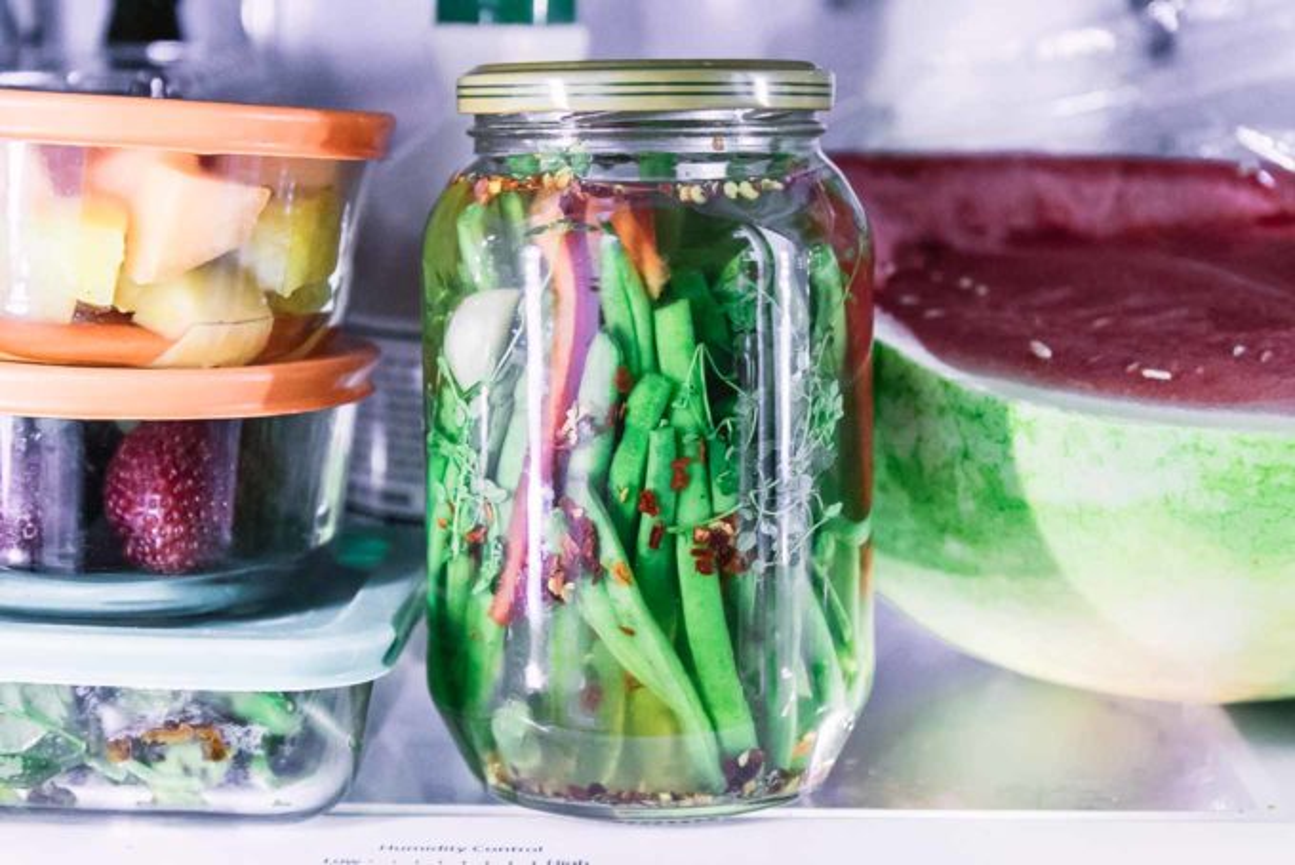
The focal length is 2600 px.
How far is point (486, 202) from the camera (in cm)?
60.5
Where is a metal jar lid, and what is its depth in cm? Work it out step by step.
Location: (644, 86)
Opposite edges: (458, 94), (831, 86)
Apparent size = √((831 − 458)² + (94 − 86)²) = 373 px
Real size ≈ 8.3 cm
Depth = focal length × real size ÷ apparent size = 2600 × 8.3 ÷ 373 = 57.9 cm
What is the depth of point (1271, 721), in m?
0.686
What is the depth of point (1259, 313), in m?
0.682
